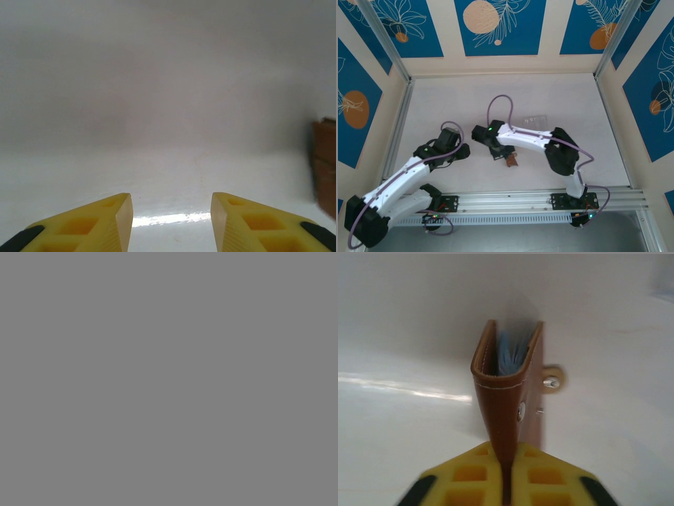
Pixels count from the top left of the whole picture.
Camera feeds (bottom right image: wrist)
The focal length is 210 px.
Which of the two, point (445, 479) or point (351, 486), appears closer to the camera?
point (445, 479)

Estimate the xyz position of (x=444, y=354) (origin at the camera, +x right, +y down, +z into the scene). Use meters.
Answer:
(-0.039, -0.016, 0.132)

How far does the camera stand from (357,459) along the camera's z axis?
0.477 ft

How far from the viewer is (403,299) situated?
117 millimetres

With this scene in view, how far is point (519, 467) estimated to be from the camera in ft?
0.23

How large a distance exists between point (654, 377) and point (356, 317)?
0.23 m

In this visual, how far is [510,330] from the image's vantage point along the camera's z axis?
0.14m

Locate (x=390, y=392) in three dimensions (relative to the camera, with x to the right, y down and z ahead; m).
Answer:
(-0.075, 0.008, 0.134)

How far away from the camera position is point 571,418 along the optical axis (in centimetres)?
17.4

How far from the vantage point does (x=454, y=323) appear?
12.7 centimetres

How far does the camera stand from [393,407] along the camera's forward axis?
138mm

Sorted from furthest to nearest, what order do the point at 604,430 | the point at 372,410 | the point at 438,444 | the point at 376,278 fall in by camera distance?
the point at 604,430 > the point at 438,444 > the point at 372,410 > the point at 376,278

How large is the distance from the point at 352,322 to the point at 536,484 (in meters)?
0.13

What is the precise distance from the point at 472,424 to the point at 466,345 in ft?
0.20

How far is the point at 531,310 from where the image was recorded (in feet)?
0.44

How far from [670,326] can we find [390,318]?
20.3 cm

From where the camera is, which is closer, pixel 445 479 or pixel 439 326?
pixel 445 479

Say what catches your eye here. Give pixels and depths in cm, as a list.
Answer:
- card holder [508,396]: 7.4 cm
